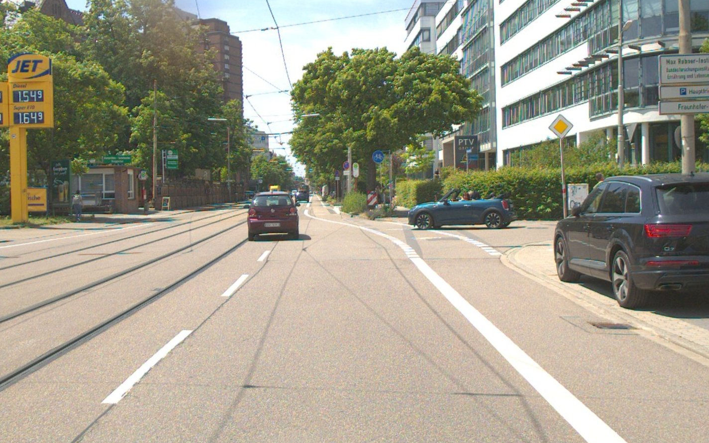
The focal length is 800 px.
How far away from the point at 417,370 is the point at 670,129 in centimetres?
4201

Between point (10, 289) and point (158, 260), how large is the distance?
5.61 metres

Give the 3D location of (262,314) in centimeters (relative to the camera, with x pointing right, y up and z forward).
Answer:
(-116, -113, 1025)

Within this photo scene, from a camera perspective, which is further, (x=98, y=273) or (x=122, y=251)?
(x=122, y=251)

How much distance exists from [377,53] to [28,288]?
3473cm

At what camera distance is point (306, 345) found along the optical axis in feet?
27.1

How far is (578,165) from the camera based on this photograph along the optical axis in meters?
35.7

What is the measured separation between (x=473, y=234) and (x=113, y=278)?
13.1 meters

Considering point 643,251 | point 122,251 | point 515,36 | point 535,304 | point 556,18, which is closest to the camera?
point 643,251

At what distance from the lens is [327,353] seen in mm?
7921

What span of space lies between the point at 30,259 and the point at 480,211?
49.4 feet

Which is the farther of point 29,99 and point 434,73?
point 434,73

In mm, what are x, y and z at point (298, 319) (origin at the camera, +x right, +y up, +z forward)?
(-689, -1154, 9903)

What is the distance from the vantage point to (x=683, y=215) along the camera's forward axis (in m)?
10.2

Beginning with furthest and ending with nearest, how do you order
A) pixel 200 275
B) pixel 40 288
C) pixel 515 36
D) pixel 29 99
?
pixel 515 36
pixel 29 99
pixel 200 275
pixel 40 288

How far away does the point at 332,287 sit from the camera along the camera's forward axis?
1324cm

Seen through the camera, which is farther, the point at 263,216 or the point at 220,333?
the point at 263,216

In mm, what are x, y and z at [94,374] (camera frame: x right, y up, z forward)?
(-2264, -1270, 6945)

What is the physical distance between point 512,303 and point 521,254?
7.44 meters

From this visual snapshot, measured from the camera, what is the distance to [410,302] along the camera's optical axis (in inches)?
462

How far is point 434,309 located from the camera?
11098 millimetres

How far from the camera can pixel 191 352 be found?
796 centimetres

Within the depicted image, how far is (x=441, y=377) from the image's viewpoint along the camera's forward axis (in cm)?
690
